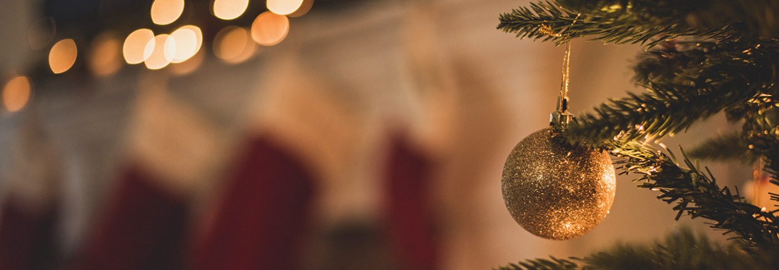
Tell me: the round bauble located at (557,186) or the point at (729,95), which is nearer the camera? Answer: the point at (729,95)
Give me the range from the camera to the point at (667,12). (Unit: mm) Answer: 236 millimetres
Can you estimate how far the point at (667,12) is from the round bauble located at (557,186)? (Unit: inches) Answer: 3.9 inches
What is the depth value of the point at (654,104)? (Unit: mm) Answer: 250 millimetres
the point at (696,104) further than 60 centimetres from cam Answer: nope
